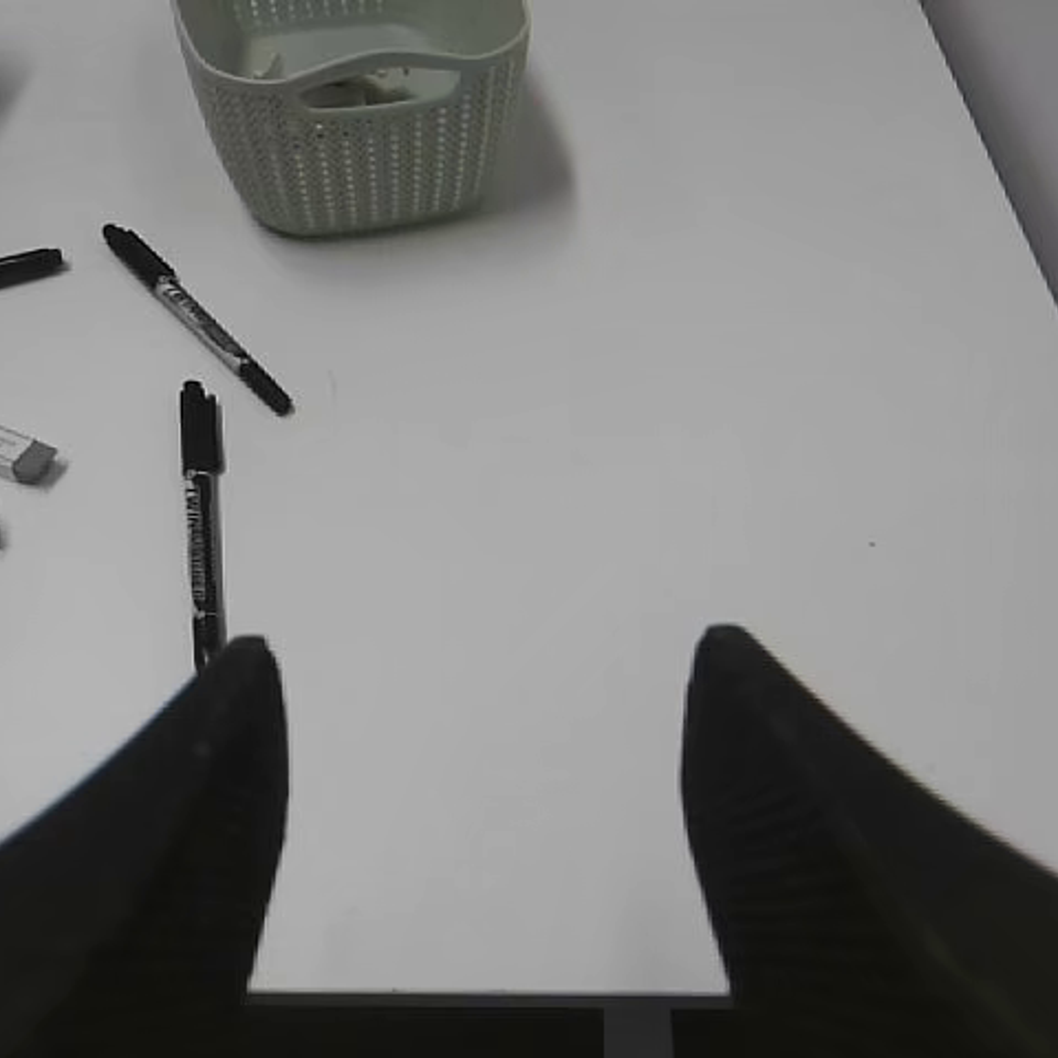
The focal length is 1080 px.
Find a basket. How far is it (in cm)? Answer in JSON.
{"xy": [358, 115], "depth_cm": 45.1}
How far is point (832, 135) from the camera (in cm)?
57.3
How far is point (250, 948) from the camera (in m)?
0.11
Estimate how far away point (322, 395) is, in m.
0.46
